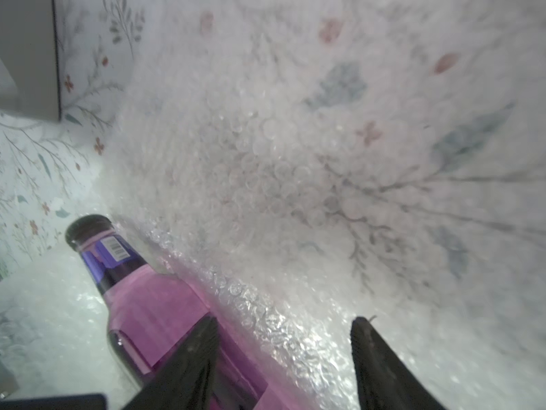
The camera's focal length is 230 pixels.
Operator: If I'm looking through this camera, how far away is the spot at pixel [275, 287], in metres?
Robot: 0.145 metres
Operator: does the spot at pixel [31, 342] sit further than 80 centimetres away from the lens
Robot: no
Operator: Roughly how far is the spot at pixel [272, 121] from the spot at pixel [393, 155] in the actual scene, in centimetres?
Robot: 6.5 centimetres
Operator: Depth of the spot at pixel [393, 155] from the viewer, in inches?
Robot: 4.1 inches
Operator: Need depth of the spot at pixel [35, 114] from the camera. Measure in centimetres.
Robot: 21.4 centimetres
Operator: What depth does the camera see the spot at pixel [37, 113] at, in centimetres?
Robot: 21.4 centimetres
